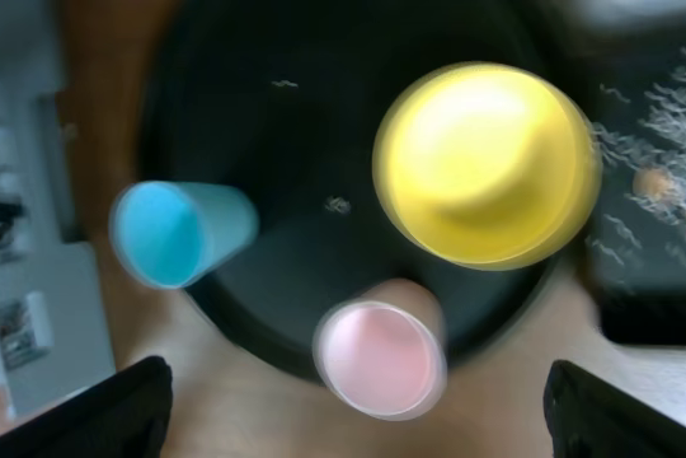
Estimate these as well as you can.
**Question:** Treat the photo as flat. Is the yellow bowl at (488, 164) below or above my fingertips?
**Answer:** above

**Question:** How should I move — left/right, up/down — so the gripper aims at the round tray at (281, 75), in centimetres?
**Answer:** 6.2 to the left and 4.5 up

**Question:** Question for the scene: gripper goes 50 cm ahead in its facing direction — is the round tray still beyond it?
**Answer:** nope

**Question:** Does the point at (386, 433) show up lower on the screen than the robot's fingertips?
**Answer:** yep

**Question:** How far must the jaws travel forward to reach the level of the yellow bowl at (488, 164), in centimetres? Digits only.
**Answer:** 21.1

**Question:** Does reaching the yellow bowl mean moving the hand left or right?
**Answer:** right

